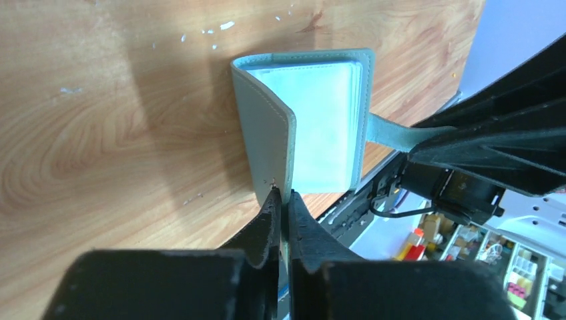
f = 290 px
Query: I need to know which is nearer the camera, the point at x=385, y=252 or the point at x=459, y=175.
Result: The point at x=459, y=175.
Query: I need to know which is nearer the camera, the point at x=490, y=106 or the point at x=512, y=14.
Result: The point at x=490, y=106.
Query: I need to know which is nearer the camera, the point at x=54, y=17 or the point at x=543, y=288.
Result: The point at x=54, y=17.
